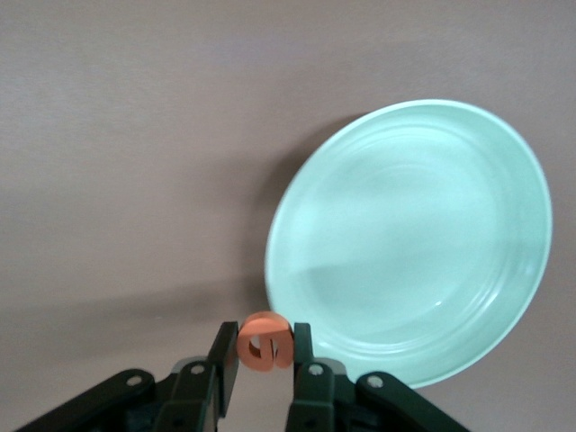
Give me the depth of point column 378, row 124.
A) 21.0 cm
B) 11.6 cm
A)
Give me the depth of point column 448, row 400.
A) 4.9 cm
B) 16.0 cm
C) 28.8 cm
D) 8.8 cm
C)
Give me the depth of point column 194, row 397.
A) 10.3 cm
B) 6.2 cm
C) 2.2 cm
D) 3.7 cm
A)
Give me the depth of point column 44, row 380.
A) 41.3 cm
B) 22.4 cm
B)
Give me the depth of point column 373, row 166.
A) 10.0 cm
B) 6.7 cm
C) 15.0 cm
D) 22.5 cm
D)
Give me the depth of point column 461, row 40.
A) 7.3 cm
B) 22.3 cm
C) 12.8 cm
B)
